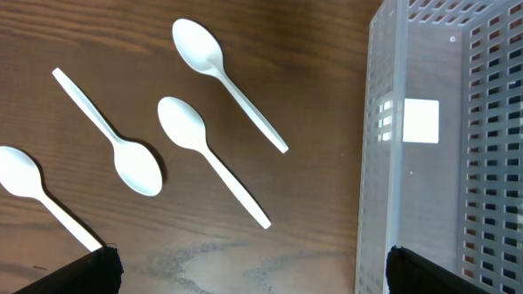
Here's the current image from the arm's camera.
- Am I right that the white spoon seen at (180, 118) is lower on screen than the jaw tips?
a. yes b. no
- b. no
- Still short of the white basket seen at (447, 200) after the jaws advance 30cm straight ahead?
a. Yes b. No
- b. No
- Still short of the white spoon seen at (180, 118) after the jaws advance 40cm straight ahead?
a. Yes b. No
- b. No
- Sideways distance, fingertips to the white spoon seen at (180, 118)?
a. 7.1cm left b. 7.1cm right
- a. 7.1cm left
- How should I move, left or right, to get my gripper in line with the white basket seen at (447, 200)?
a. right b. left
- a. right
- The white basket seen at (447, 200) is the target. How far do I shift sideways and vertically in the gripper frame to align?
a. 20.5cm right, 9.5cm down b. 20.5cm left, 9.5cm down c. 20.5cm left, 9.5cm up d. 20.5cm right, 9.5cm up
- a. 20.5cm right, 9.5cm down
